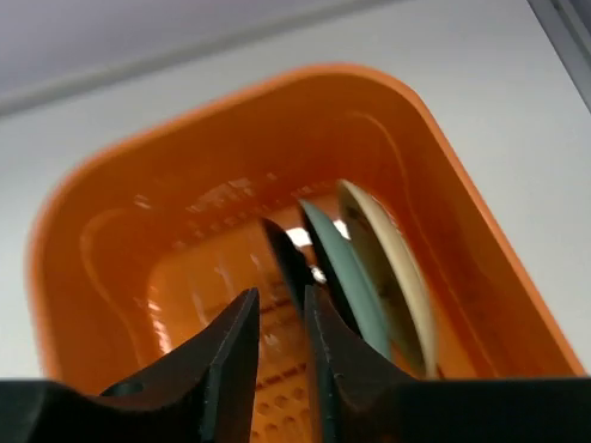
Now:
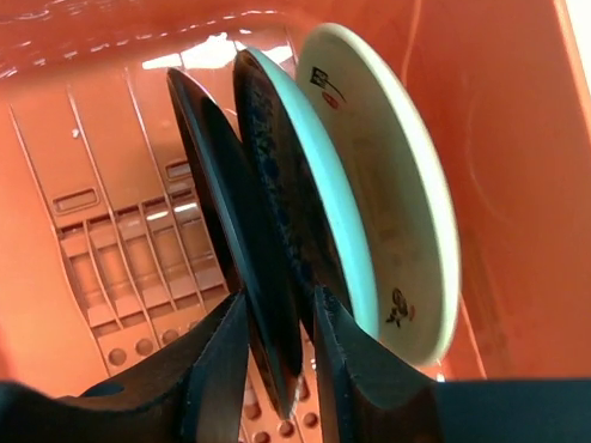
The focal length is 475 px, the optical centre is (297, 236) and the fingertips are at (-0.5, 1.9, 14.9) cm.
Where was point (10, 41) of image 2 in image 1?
[183, 222]
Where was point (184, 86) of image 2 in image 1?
[266, 223]
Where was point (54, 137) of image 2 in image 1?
[206, 275]
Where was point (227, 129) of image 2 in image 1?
[293, 249]
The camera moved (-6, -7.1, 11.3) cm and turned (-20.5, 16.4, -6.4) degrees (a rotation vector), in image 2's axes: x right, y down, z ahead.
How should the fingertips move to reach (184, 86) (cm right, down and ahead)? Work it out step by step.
Match in image 1: (266, 223)
Lens distortion: small
With the camera's turn undone = (266, 223) rotated by (20.5, -16.4, 6.4) degrees = (125, 23)
Disparity in y = 23 - 86 = -63 px
Pixels from centre = 23 - 236 = -213 px
Depth = (focal length * move down - pixels from centre * move ahead) / disparity = (475 * (-7.1) - (-213) * 11.3) / (-63) = (-3372.5 - (-2406.9)) / (-63) = -965.6 / (-63) = 15.3 cm
Right of the camera = (x - centre x) * depth / focal length = (184 - 297) * 15.3 / 475 = -3.6 cm
Down from the camera = (y - centre y) * depth / focal length = (86 - 236) * 15.3 / 475 = -4.8 cm
From the fingertips = (right, down, depth) - fingertips = (-3.6, -4.8, 15.3) - (-0.5, 1.9, 14.9) = (-3.1, -6.7, 0.4) cm
Between the fingers? no
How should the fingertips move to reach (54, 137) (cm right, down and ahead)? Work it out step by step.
Match in image 1: (206, 275)
Lens distortion: small
With the camera's turn undone = (206, 275) rotated by (20.5, -16.4, 6.4) degrees = (50, 75)
Disparity in y = 75 - 137 = -62 px
Pixels from centre = 75 - 236 = -161 px
Depth = (focal length * move down - pixels from centre * move ahead) / disparity = (475 * (-7.1) - (-161) * 11.3) / (-62) = (-3372.5 - (-1819.3)) / (-62) = -1553.2 / (-62) = 25.1 cm
Right of the camera ≈ -13.1 cm
Down from the camera ≈ -5.3 cm
From the fingertips = (right, down, depth) - fingertips = (-13.1, -5.3, 25.1) - (-0.5, 1.9, 14.9) = (-12.6, -7.2, 10.2) cm
Between the fingers? no
